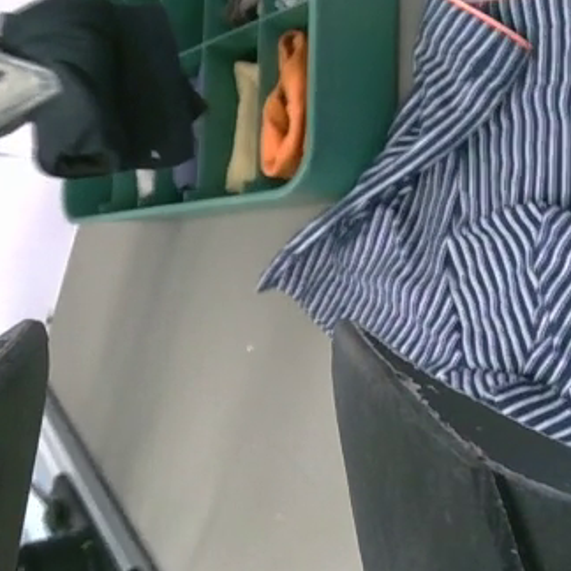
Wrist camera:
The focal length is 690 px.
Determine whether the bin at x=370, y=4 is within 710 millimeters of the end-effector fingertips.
Yes.
